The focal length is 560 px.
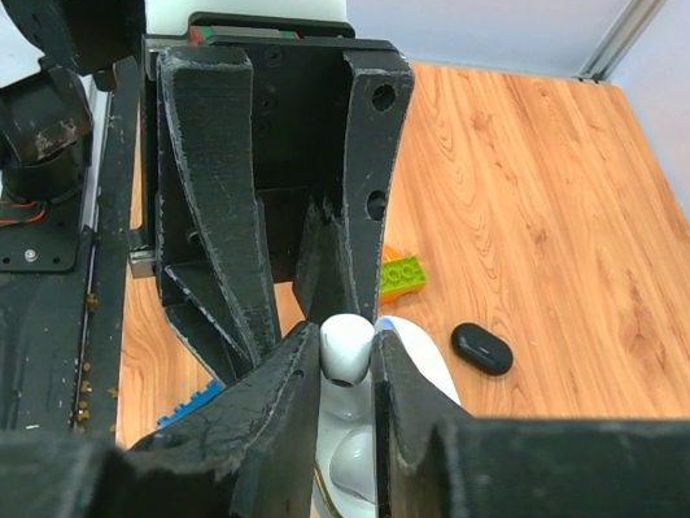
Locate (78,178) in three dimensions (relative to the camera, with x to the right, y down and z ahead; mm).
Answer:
(-257, -77, 548)

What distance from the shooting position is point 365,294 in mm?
170

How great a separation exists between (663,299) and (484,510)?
734 millimetres

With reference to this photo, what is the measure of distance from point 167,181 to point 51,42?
139 millimetres

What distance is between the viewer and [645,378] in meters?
0.592

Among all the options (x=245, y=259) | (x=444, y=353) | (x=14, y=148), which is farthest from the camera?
(x=444, y=353)

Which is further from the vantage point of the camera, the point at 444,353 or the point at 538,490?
the point at 444,353

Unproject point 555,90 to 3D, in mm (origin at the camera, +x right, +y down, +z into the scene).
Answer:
(317, -253, 826)

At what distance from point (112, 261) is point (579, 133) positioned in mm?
635

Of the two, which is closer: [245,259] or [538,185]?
[245,259]

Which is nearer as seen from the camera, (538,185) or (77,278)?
(77,278)

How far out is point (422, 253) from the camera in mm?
616

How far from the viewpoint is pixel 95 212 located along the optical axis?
0.563 m

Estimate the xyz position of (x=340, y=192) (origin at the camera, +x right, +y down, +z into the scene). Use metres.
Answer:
(-0.001, -0.020, 0.167)

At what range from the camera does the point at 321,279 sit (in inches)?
7.39

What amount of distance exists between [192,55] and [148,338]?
0.409 metres

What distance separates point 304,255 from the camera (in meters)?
0.201

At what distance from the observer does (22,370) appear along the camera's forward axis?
46.6 centimetres

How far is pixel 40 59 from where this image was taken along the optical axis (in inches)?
16.96

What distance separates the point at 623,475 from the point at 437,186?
2.156 feet

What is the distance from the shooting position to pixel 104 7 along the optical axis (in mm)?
241

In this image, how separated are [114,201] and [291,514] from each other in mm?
539

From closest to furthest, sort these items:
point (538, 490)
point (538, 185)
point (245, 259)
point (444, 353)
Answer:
point (538, 490), point (245, 259), point (444, 353), point (538, 185)
